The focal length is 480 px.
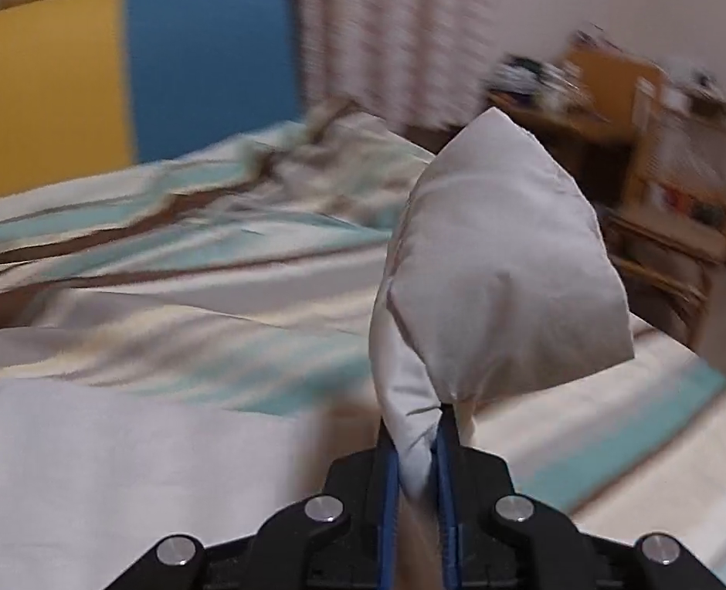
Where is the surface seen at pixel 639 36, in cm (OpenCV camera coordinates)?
(132.5, -129.9, 182.1)

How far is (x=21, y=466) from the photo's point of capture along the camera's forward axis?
18.5cm

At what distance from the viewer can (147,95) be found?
79.3cm

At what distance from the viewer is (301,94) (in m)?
1.035

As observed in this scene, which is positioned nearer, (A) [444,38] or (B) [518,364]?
(B) [518,364]

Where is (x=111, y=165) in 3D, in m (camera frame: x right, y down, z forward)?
(-0.477, -0.241, 0.789)

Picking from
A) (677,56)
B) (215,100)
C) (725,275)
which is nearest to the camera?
(215,100)

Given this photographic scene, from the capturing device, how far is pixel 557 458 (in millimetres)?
255

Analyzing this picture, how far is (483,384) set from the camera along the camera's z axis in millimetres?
107

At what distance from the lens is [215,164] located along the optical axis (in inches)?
33.97

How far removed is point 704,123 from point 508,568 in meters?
1.637

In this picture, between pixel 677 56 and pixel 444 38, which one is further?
pixel 677 56

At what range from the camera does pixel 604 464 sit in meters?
0.249

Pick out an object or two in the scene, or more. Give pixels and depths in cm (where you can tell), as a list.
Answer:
- bed (140, 278)
- jacket (504, 269): 11.0 cm

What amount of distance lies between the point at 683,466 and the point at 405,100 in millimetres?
1183

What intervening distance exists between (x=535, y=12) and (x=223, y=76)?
49.35 inches

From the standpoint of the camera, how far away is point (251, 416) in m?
0.258

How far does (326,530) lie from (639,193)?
64.38 inches
